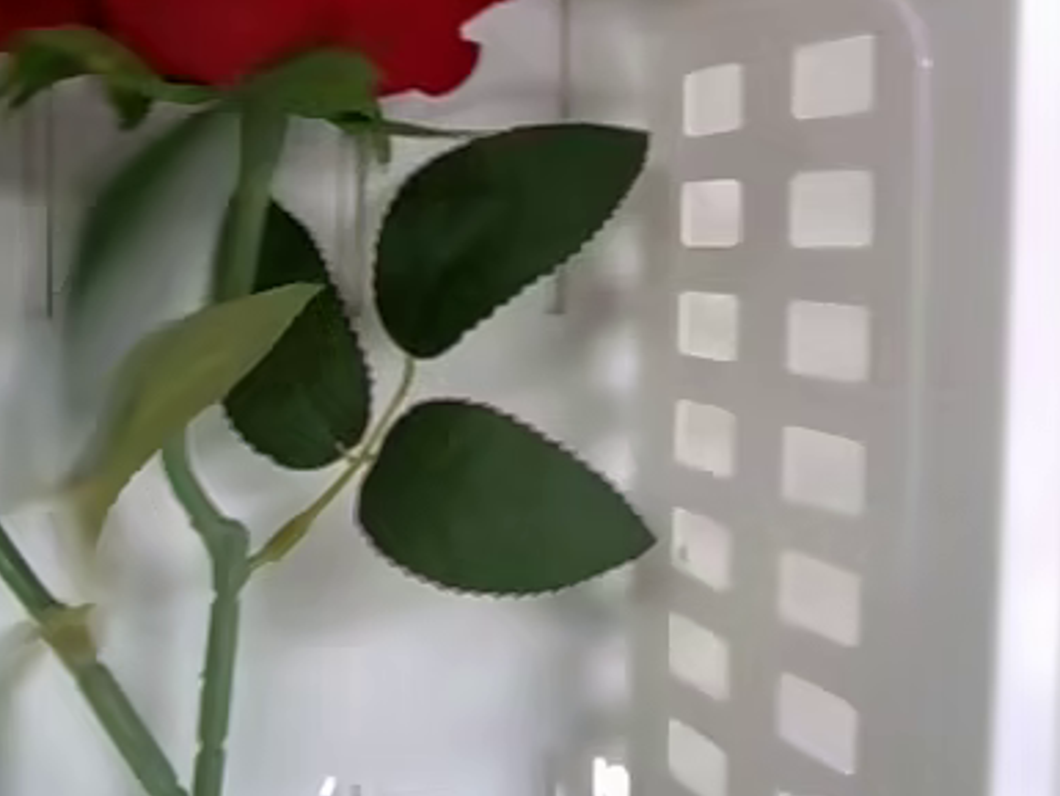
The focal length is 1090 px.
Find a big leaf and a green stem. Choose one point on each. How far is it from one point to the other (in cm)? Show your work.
Big leaf: pixel (450, 494), depth ≈ 19.7 cm
Green stem: pixel (100, 689), depth ≈ 21.0 cm
Gap in the image plane ≈ 8.1 cm
Depth gap = 21.0 - 19.7 = 1.3 cm
Straight-line distance = √(gap in the image plane² + depth gap²) = √(8.1² + 1.3²) = 8.2 cm
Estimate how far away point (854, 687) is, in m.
0.198
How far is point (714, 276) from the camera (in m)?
0.235
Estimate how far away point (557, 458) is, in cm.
20.1
